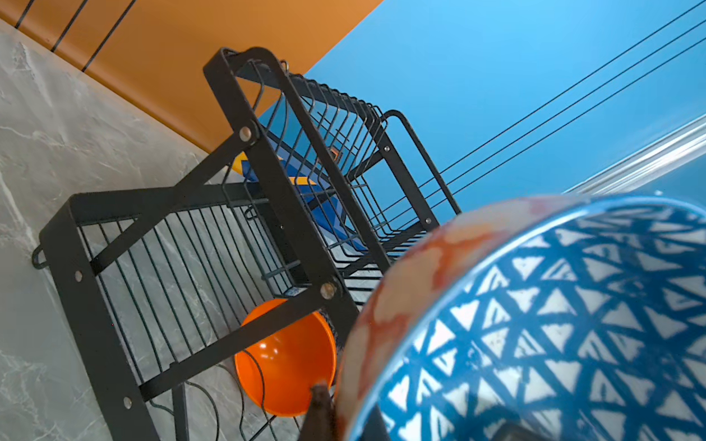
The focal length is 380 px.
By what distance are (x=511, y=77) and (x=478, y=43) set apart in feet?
0.290

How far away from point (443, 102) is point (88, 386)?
554mm

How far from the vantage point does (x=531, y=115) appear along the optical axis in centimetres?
64.8

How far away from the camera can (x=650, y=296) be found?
0.395 feet

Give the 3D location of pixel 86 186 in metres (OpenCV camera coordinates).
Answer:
(-0.276, -0.034, 0.381)

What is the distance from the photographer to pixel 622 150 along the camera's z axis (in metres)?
0.742

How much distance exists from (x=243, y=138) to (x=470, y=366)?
162 millimetres

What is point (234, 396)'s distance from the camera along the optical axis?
41.6 cm

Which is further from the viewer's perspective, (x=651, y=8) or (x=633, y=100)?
(x=633, y=100)

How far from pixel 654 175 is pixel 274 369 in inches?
31.02

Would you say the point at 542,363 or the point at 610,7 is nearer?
the point at 542,363

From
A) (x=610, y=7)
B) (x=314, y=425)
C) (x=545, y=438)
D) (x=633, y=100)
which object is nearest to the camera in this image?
(x=314, y=425)

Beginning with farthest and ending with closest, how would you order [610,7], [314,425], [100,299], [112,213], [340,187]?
[610,7]
[112,213]
[100,299]
[340,187]
[314,425]

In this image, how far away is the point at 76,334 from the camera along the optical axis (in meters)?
0.294

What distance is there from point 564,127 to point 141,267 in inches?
27.39

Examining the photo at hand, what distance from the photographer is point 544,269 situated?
0.400ft

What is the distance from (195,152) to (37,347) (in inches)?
12.12

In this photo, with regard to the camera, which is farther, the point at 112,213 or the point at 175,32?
the point at 175,32

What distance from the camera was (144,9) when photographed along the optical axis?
16.74 inches

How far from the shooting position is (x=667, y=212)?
0.096m

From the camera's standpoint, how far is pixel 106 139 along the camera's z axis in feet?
1.395

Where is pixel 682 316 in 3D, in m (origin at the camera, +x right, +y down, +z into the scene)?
(0.100, 0.027, 0.119)

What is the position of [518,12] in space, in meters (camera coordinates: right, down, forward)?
(0.230, -0.272, 0.512)
